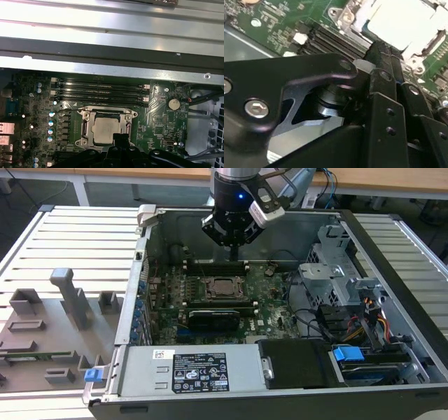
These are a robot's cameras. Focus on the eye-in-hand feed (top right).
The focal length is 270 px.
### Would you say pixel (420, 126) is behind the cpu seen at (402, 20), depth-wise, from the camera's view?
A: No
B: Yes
A

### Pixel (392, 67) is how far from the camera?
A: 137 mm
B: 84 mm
A

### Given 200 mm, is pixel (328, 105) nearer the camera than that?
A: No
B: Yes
B

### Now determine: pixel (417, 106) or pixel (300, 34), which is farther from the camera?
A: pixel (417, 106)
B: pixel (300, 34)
B

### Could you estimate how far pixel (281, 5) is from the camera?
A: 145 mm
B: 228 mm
B

